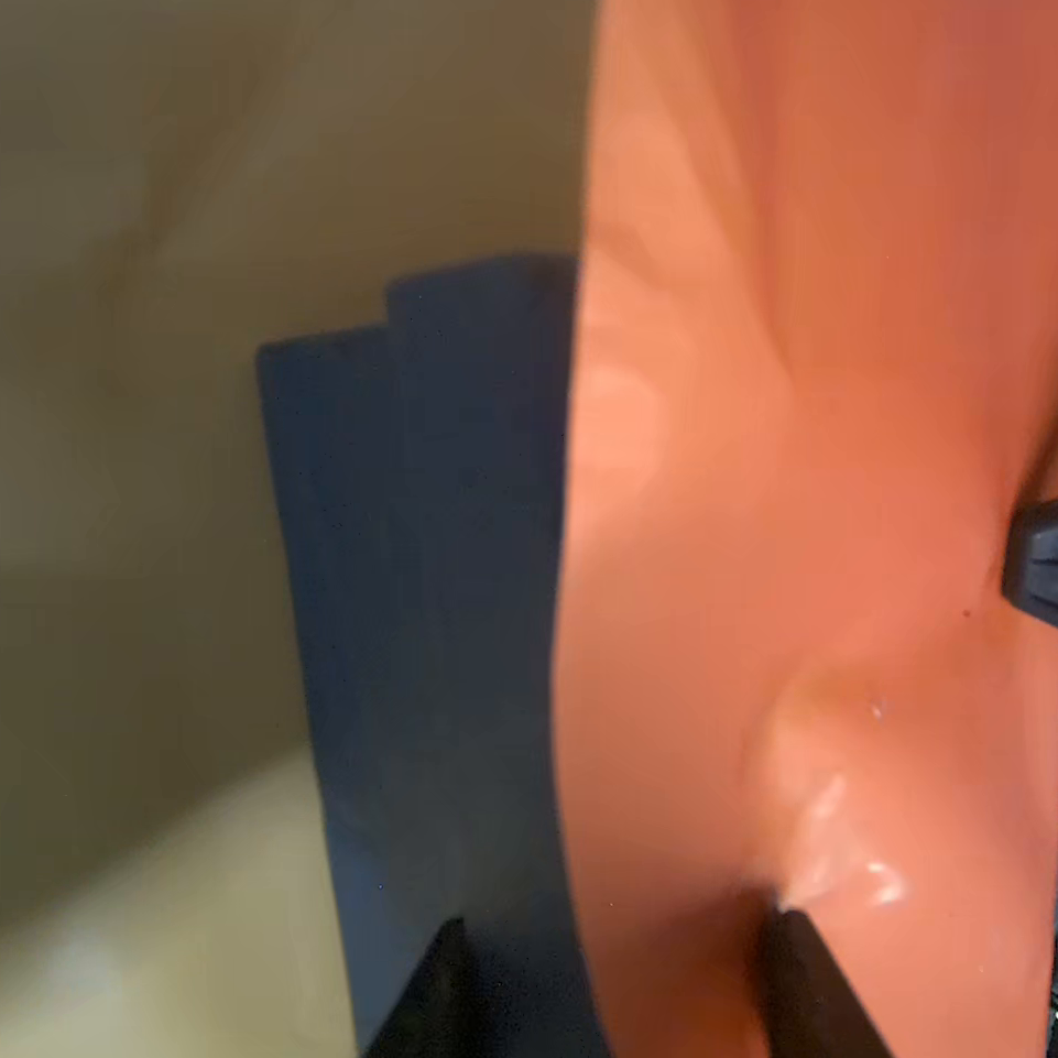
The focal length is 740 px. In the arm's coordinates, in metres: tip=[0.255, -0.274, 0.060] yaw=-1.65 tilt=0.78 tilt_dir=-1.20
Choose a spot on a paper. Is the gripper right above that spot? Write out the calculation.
Paper: pixel (816, 328)
Where the gripper would land: (626, 963)
Error right in the picture ≈ 0.004 m
Error up in the picture ≈ 0.072 m
Picture right, in the arm's axes = (cos(yaw), sin(yaw)) = (cos(-1.65), sin(-1.65)) = (-0.079, -0.997)
Picture up, in the arm's axes = (-sin(yaw), cos(yaw)) = (0.997, -0.079)
Move = error right * picture right + error up * picture up = 0.004 * (-0.079, -0.997) + 0.072 * (0.997, -0.079) = (0.071, -0.010) m
Target = tip + move = (0.255, -0.274) + (0.071, -0.010) = (0.326, -0.284) m
Distance to move = sqrt(0.071^2 + (-0.010)^2) = 0.072 m
Lined up (within 0.02 m)? 0.072 >= 0.02, so no
